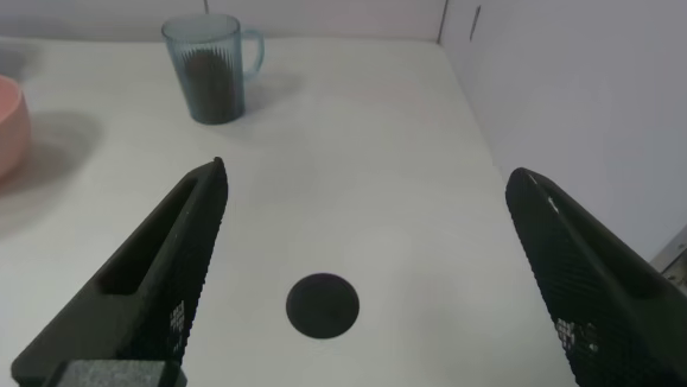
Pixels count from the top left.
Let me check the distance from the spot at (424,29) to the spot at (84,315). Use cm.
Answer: 71.4 centimetres
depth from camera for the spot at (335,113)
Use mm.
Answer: 513 millimetres
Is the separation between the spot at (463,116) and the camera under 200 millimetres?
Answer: No
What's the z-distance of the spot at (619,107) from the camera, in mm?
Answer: 283 millimetres
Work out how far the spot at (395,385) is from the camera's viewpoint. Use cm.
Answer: 27.3 centimetres
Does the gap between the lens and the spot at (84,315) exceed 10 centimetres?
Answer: No
